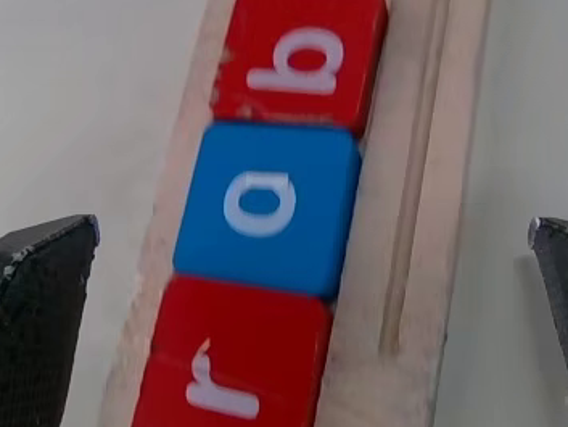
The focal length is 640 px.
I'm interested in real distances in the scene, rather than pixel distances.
Please determine how far apart the point at <57, 337> and the point at <245, 269> are. Reply in plain English.
Answer:
A straight line from the point at <57, 337> to the point at <245, 269> would be 37mm long.
Which one's further back, the point at <523, 286> or the point at <57, 337>? Reply in plain English.
Answer:
Given the point at <523, 286> and the point at <57, 337>, the farther one from the lens is the point at <523, 286>.
Estimate the camera's range to the point at <526, 55>. Reply in plain English.
Answer:
The picture puts the point at <526, 55> at a depth of 121mm.
Please compute the straight-line distance between the point at <366, 197> and the point at <370, 157>. Reply in plain English.
Answer:
The 3D distance between the point at <366, 197> and the point at <370, 157> comes to 8mm.
What's the depth of the point at <427, 250> in this frame? Reply in plain English.
Answer:
Judging by eye, the point at <427, 250> is 111mm from the camera.
